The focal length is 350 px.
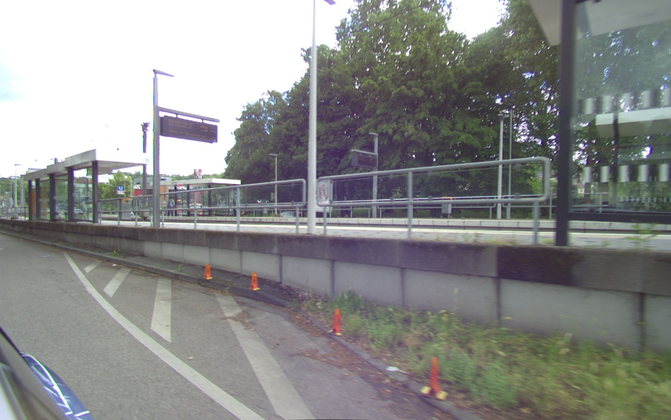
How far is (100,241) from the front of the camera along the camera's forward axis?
12.4 m

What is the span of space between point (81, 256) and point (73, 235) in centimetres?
350

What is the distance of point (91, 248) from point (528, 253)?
14.7m

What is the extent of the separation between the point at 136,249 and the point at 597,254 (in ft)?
35.7

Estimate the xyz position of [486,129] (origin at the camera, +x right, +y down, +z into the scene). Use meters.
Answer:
(10.13, -5.01, 22.63)

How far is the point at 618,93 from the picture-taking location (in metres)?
3.17

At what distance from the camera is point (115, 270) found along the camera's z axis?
9.14 m

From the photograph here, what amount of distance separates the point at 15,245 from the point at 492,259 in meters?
22.4

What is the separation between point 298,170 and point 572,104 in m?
28.8

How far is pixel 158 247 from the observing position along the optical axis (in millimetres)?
9292

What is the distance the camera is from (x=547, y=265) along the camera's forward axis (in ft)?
11.2

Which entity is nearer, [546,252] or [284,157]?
[546,252]

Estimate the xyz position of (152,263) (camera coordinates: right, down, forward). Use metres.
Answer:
(-4.61, 1.36, 9.04)

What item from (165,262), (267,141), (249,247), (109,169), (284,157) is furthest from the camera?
(267,141)

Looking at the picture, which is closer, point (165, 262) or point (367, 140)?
point (165, 262)

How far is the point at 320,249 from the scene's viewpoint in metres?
5.36

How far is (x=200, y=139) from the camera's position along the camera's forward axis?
34.3 feet

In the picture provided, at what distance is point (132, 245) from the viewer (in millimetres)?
10493

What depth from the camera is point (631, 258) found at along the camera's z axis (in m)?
3.00

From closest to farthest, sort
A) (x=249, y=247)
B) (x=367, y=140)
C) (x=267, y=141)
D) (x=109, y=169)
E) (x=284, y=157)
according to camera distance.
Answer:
1. (x=249, y=247)
2. (x=109, y=169)
3. (x=367, y=140)
4. (x=284, y=157)
5. (x=267, y=141)

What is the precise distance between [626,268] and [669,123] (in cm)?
1054

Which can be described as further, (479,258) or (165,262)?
(165,262)

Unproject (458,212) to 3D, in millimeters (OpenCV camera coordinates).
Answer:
(13111, 375, 35580)
